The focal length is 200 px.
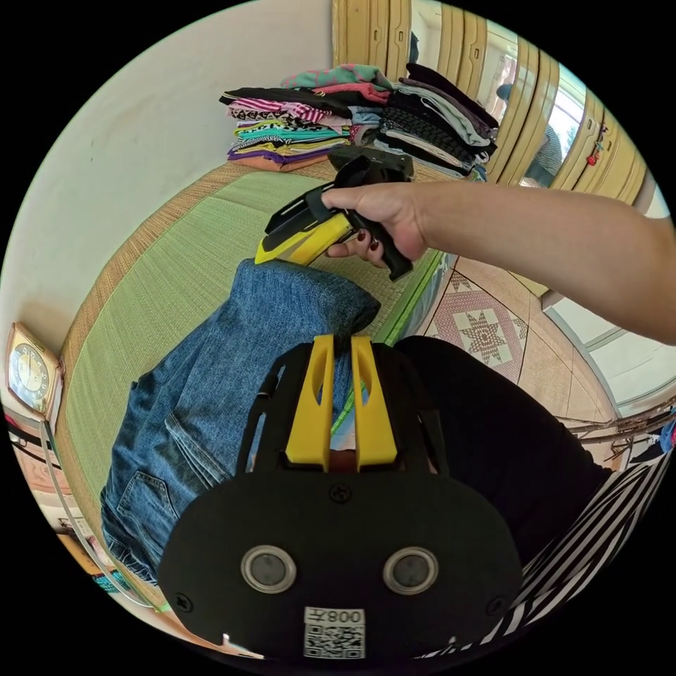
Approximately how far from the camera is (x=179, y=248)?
49.3 centimetres

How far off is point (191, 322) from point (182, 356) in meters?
0.095

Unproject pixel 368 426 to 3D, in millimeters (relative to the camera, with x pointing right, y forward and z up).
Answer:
(11, 72, -31)

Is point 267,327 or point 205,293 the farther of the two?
point 205,293

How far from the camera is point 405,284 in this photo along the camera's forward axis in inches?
15.30

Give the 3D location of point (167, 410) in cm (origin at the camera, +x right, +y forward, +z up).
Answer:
(-36.3, 30.7, -14.0)

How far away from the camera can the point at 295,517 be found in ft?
0.133

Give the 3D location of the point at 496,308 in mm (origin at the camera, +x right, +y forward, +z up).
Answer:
(1210, 1231, 272)

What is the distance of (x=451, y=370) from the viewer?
11.18 inches

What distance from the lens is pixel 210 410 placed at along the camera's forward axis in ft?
1.013

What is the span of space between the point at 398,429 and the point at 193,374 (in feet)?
1.338

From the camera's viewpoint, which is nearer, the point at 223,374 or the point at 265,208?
the point at 223,374

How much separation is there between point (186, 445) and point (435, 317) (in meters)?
1.335

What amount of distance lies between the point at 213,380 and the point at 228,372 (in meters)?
0.037

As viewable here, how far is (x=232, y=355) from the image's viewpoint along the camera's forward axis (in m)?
0.337

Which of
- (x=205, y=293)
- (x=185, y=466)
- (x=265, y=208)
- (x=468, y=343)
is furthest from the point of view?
(x=468, y=343)

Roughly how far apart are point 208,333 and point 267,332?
0.476 ft

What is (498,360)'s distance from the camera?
3.632 feet

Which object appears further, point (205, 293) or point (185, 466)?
point (205, 293)

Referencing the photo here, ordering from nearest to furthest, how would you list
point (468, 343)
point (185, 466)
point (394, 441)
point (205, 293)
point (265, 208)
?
point (394, 441) → point (185, 466) → point (205, 293) → point (265, 208) → point (468, 343)

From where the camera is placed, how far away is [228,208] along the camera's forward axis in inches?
21.62

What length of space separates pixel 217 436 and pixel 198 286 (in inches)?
15.08

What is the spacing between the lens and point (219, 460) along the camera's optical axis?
0.913ft
